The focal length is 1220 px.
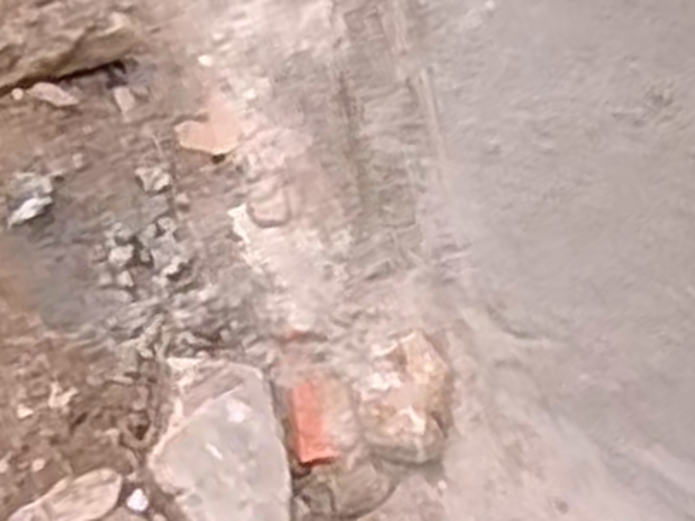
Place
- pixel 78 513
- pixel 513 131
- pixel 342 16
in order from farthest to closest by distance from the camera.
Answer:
pixel 342 16 > pixel 513 131 > pixel 78 513

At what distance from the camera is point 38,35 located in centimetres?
175.0

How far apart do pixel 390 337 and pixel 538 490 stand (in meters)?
0.295

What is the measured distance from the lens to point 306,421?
1.629m

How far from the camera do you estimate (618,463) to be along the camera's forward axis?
1.512 metres

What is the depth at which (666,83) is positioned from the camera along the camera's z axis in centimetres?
152.5

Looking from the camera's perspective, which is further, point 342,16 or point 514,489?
point 342,16

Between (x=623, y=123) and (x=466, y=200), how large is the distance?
25.2cm

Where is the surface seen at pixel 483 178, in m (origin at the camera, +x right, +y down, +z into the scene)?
(0.188, -0.113, 1.677)

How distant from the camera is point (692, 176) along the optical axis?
4.900ft

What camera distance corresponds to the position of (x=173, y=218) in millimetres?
1760

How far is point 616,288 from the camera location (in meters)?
1.534

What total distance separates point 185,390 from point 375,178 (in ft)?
1.391

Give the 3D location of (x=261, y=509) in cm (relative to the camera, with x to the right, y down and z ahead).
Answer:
(-10.5, 30.7, 151.7)

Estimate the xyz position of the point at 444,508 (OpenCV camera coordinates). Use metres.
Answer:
(0.124, 0.316, 1.559)

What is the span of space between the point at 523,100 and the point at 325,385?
0.472m

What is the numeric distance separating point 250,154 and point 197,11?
1.124ft

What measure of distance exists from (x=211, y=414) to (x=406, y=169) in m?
0.461

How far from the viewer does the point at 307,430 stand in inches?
63.72

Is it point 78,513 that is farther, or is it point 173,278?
point 173,278

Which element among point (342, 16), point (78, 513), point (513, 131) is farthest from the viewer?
point (342, 16)

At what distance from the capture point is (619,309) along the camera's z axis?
1.528 metres

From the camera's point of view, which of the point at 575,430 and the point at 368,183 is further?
the point at 368,183
